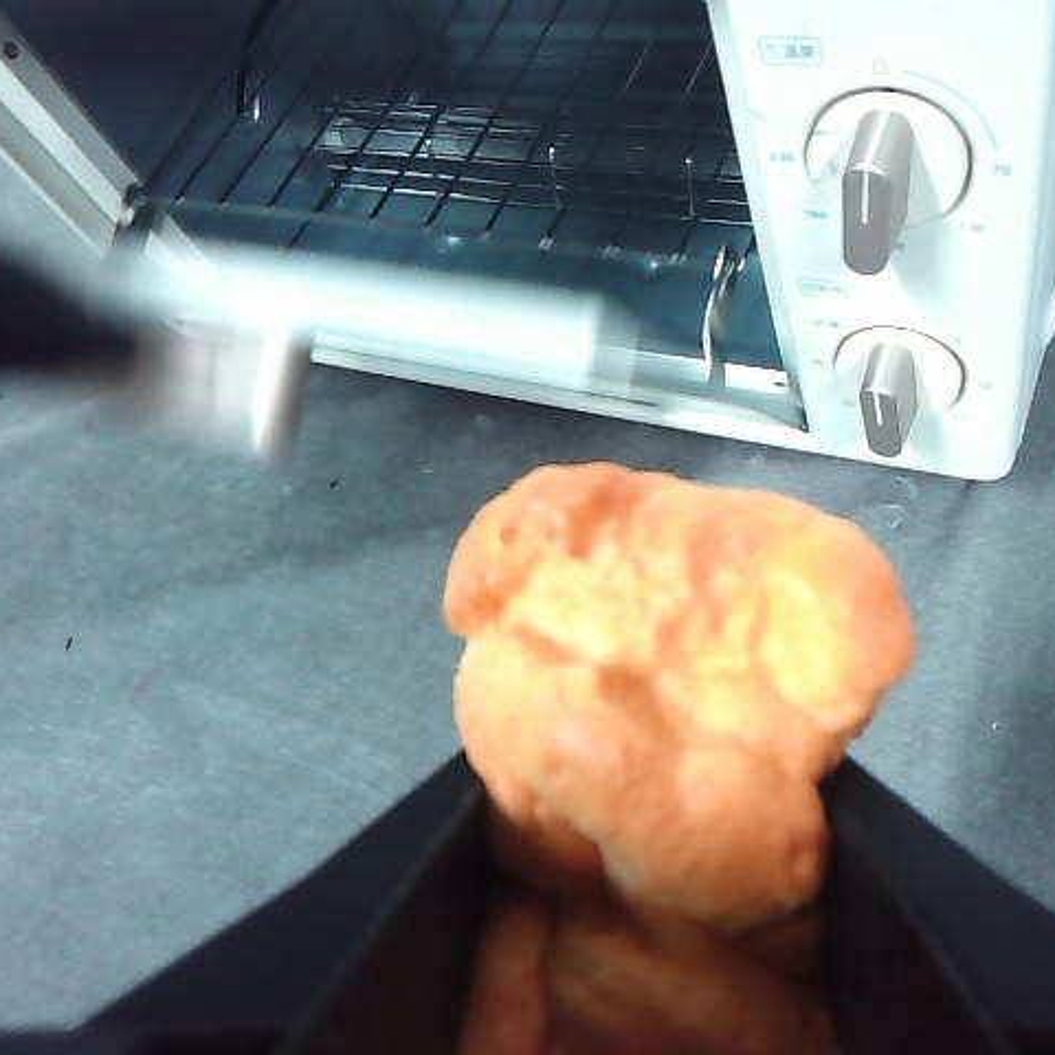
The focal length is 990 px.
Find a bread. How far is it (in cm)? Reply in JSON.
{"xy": [671, 640], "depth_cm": 9.3}
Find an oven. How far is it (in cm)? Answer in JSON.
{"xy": [979, 218], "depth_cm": 22.4}
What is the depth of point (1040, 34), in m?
0.182
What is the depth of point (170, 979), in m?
0.073
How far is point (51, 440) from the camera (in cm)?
48.3
